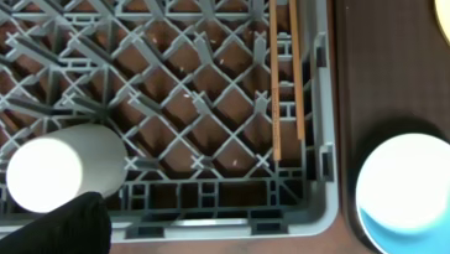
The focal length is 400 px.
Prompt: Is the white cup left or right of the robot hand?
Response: Left

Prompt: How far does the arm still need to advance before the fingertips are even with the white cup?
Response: 171 mm

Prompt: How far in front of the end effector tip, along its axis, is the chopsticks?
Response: 326 mm

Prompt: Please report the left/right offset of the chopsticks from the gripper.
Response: Left: 5 mm

